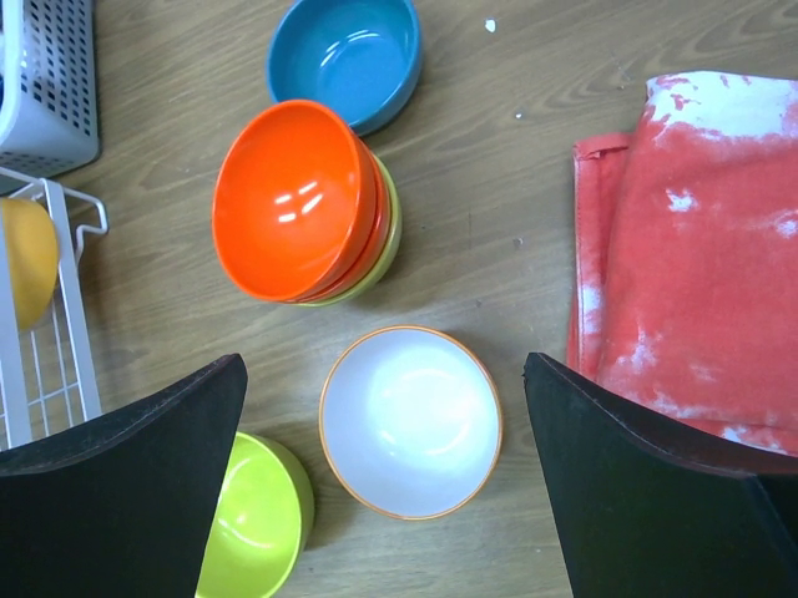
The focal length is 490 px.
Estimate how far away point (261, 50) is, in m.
0.414
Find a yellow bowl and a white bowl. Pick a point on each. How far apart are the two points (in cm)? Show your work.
Yellow bowl: at (31, 242), depth ~ 36.5 cm
White bowl: at (412, 411), depth ~ 32.9 cm
Gap in the image plane ~ 31.0 cm
Depth gap = 36.5 - 32.9 = 3.6 cm
Straight-line distance = sqrt(gap in the image plane**2 + depth gap**2) = sqrt(31.0**2 + 3.6**2) = 31.2 cm
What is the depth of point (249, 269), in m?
0.292
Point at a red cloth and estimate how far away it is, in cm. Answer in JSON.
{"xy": [686, 323], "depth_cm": 23.8}
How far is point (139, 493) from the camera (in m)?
0.090
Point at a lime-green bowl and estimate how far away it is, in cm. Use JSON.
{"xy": [262, 526], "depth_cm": 36.0}
